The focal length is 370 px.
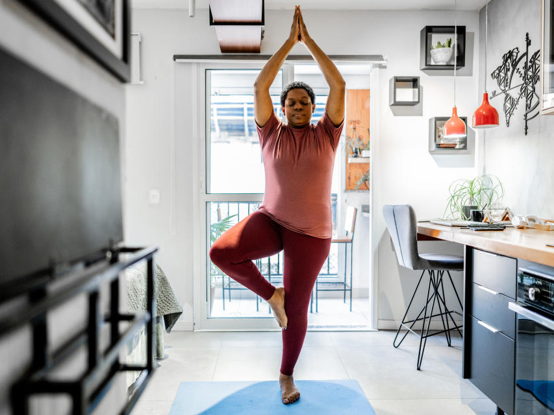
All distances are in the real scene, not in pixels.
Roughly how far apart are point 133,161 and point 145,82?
0.65m

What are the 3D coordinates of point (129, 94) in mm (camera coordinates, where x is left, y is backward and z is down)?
(1191, -2958, -909)

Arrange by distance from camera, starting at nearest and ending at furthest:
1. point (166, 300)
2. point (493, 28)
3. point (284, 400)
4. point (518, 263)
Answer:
point (518, 263) < point (284, 400) < point (166, 300) < point (493, 28)

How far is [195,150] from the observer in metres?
3.00

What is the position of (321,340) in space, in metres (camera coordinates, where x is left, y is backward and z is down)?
(-0.34, -2.85, 1.02)

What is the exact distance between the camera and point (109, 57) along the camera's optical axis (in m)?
0.84

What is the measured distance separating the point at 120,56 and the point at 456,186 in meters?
2.89

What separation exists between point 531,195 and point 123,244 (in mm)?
2589

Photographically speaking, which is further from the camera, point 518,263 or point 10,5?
point 518,263

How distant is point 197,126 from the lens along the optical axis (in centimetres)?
300

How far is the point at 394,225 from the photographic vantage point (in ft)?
8.42

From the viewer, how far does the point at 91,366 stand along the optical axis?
2.00 feet

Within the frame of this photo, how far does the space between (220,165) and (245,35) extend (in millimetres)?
1014

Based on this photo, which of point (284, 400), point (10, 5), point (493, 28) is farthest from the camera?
point (493, 28)

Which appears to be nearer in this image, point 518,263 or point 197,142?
point 518,263

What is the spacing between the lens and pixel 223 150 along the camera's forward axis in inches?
122

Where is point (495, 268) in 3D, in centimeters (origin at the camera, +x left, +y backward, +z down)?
(-99, -171, 27)

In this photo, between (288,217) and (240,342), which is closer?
(288,217)

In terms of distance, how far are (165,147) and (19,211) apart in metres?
2.58

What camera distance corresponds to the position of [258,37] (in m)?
2.70

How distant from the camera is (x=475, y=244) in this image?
6.10 ft

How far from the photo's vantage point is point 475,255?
189cm

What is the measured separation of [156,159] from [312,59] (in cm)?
150
